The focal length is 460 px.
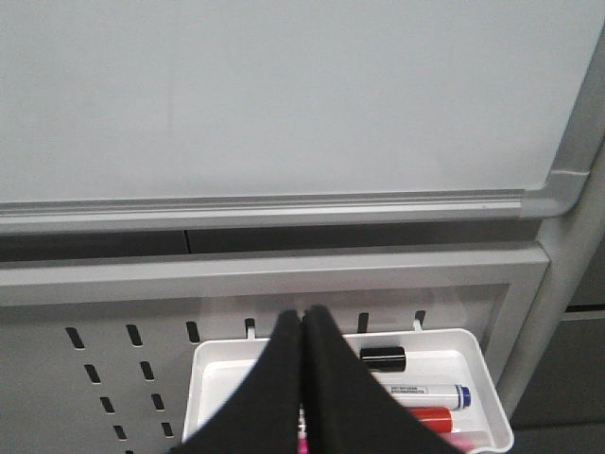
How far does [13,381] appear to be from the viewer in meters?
0.348

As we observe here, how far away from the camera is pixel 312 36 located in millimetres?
206

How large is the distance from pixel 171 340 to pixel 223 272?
88mm

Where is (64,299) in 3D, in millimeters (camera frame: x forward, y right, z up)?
(284, -147, -50)

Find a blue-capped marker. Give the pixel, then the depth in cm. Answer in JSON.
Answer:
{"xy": [425, 391], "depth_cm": 32.9}

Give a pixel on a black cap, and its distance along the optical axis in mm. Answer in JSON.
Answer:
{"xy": [383, 358], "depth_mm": 343}

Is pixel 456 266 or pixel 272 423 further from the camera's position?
pixel 456 266

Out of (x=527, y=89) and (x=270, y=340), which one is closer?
(x=270, y=340)

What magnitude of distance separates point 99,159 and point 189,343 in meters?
0.161

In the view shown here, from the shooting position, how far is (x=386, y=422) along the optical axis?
6.8cm

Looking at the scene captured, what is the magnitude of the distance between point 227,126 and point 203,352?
0.169 metres

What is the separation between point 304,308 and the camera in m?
0.326

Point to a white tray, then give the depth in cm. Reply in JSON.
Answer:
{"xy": [476, 353], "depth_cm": 33.9}

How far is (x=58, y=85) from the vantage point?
0.209 meters

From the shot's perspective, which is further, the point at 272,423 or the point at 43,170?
the point at 43,170

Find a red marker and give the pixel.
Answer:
(431, 418)

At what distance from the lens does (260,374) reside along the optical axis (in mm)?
83

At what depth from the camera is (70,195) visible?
24.4cm

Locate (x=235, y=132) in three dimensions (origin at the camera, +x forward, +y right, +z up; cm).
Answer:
(23.2, -3.5, 4.2)

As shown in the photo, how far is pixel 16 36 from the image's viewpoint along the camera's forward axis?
0.642 feet

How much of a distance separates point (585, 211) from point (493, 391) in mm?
133
